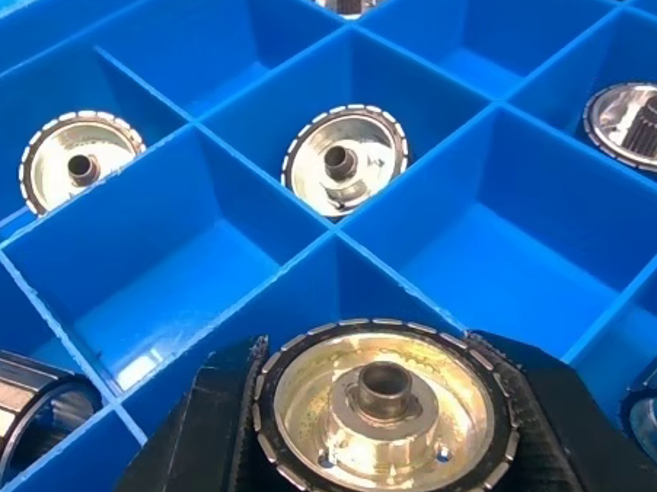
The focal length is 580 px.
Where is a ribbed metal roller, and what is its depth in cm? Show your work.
Position in the image: (383, 408)
Edge pixels: (263, 470), (515, 445)
Span in the image = √((515 - 263)² + (470 - 445)²) = 253 px
Actual span ≈ 3.2 cm
Distance = focal length × actual span / span in the image = 580 × 3.2 / 253 = 7.3 cm
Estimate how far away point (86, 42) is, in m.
0.166
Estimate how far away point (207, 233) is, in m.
0.171
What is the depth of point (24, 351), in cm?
14.9
